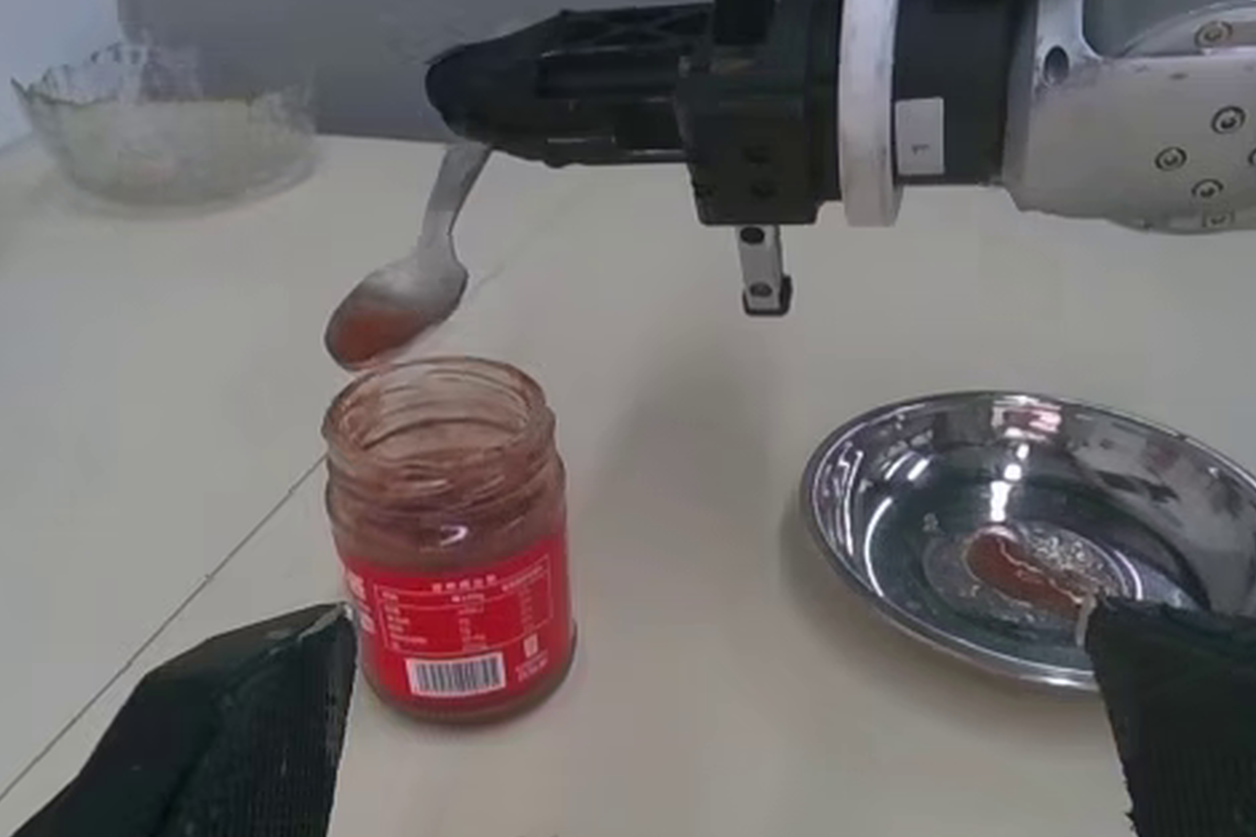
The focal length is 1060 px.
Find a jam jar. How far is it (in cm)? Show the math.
Location: (490, 603)
Edges: (438, 358), (459, 719)
Span in the image = √((459 − 438)² + (719 − 358)²) = 362 px
True span ≈ 9.1 cm
Depth = focal length × true span ÷ span in the image = 1060 × 9.1 ÷ 362 = 26.6 cm
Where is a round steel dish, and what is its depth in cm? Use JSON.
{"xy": [1107, 506], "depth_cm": 33.3}
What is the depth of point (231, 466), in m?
0.380
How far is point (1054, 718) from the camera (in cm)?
27.2
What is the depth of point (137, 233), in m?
0.580
